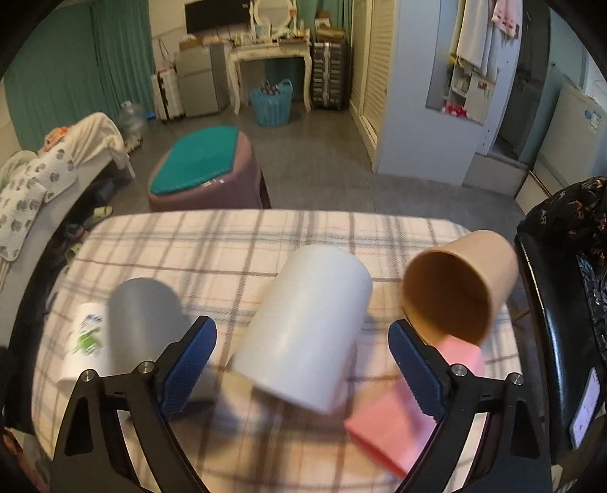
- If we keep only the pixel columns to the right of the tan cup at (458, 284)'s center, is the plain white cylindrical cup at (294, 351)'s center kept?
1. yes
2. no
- 2.
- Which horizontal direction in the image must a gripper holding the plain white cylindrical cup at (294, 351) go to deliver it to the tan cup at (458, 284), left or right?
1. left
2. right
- 2.
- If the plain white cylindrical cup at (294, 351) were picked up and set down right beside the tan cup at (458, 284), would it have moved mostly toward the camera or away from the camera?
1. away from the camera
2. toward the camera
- 1.
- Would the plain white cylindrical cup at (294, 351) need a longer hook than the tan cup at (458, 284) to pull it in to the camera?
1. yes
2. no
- 2.
